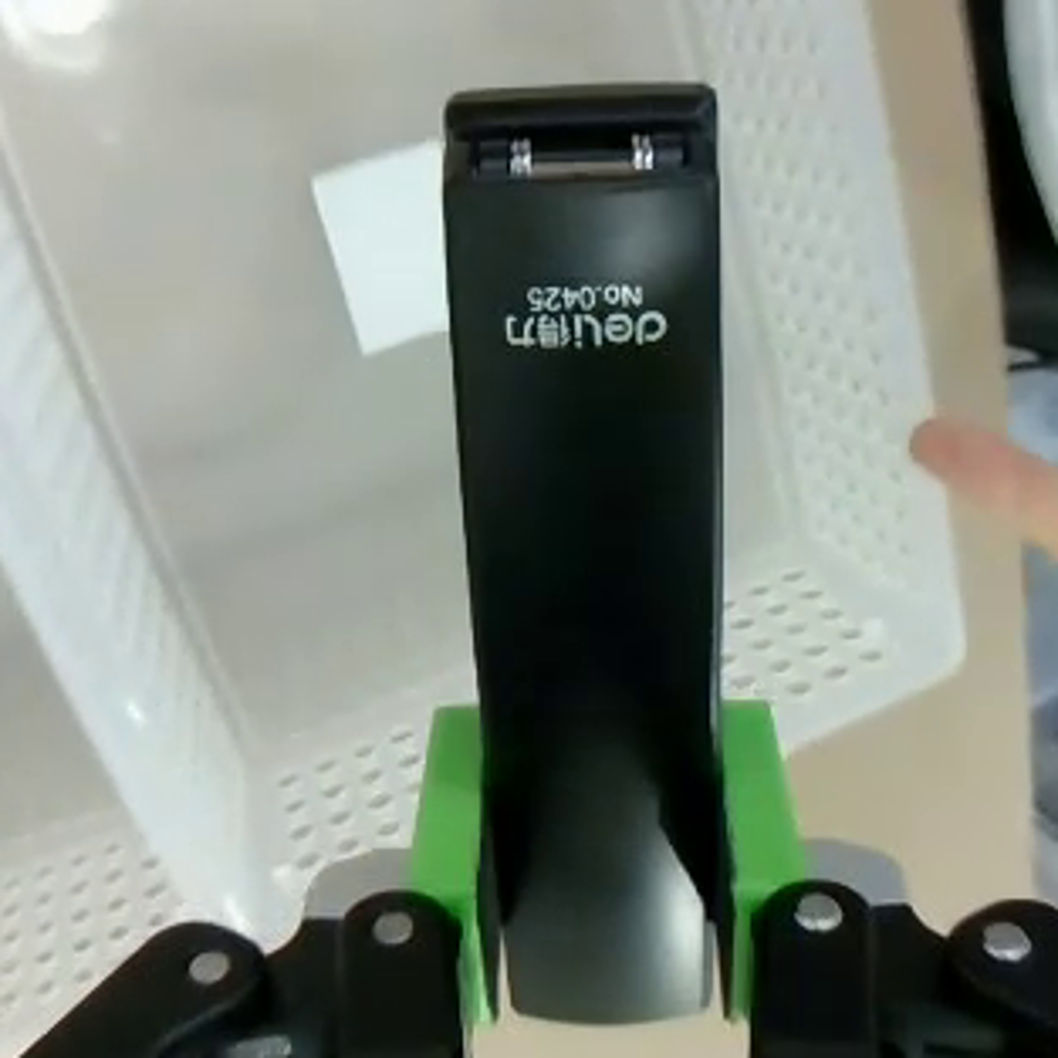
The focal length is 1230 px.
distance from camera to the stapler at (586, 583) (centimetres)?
The distance from the camera to the stapler at (586, 583) comes out to 13.4 cm.
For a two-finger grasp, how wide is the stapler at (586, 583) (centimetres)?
A grasp on the stapler at (586, 583) requires a jaw opening of about 2.8 cm.
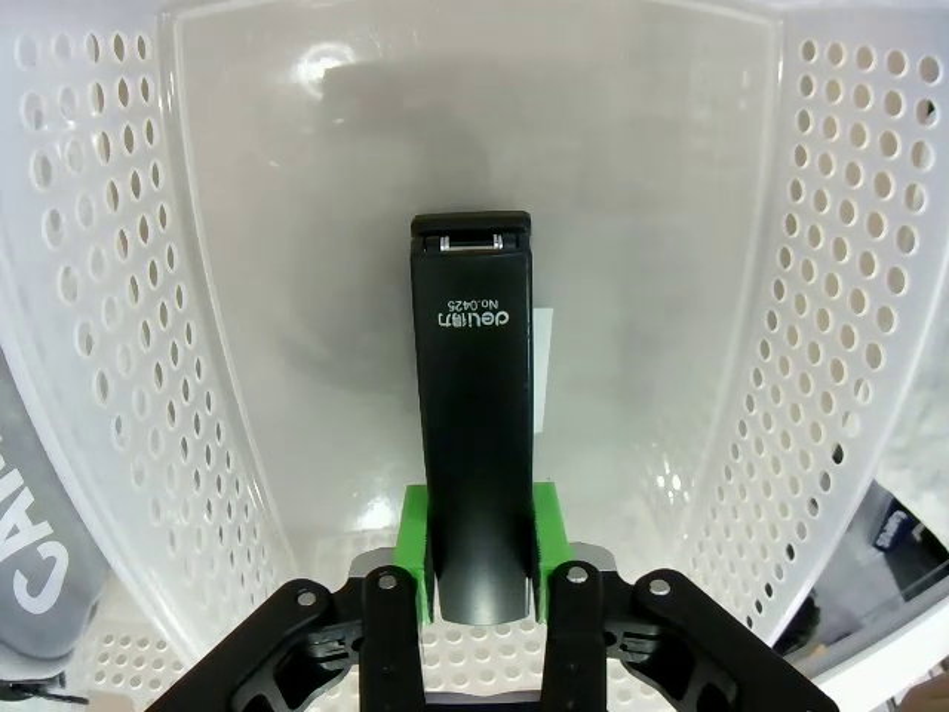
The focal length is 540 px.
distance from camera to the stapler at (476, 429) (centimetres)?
The distance from the camera to the stapler at (476, 429) comes out to 13.5 cm.
